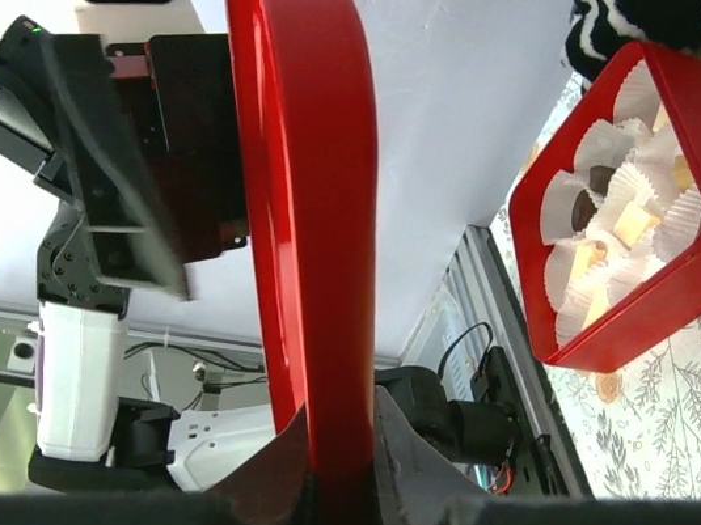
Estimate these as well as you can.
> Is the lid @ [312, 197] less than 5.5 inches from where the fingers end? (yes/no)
Yes.
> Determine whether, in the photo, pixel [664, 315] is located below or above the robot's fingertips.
Above.
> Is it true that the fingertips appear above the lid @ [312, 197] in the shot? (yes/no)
No.
